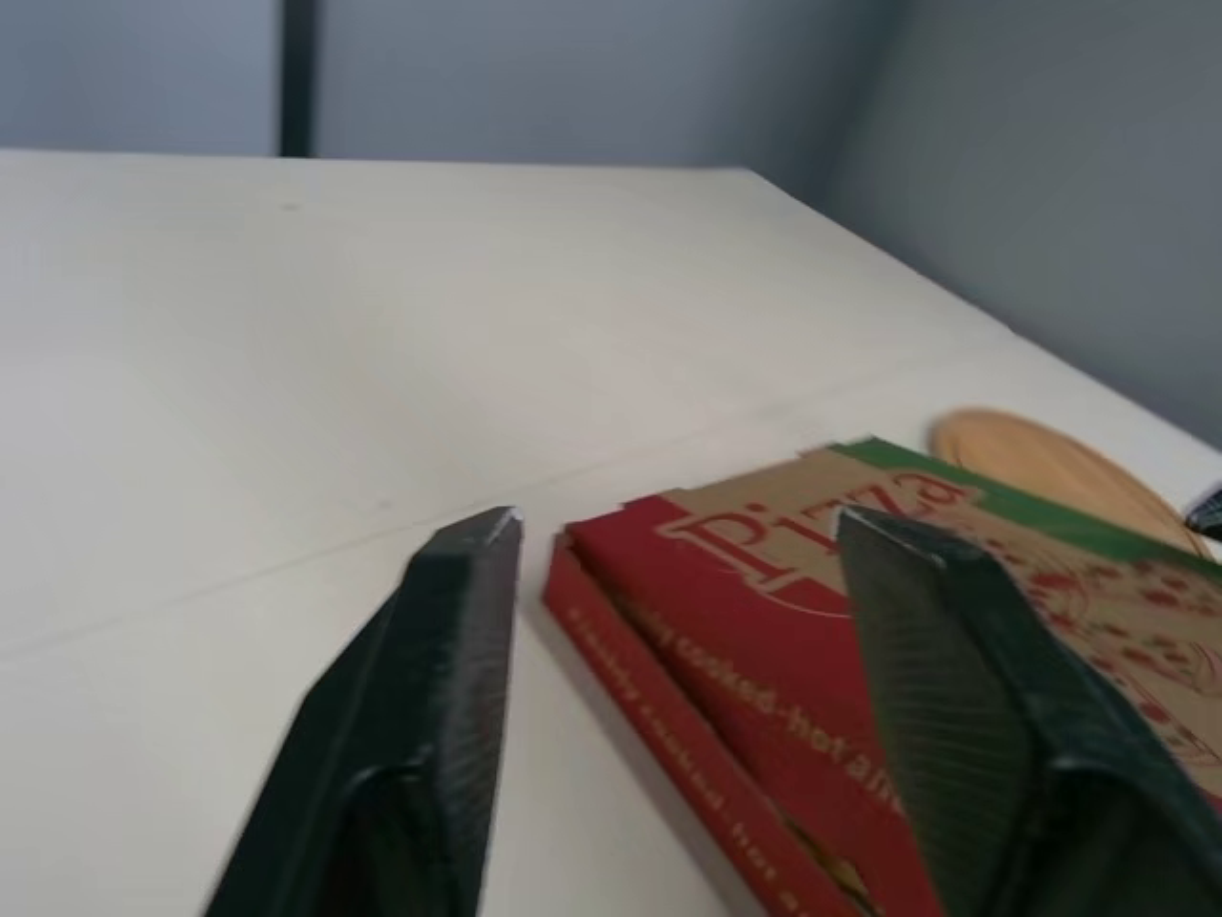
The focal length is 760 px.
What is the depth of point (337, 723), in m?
0.063
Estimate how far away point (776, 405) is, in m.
0.494
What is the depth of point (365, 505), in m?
0.325
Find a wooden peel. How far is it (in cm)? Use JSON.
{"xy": [1012, 449], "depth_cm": 53.5}
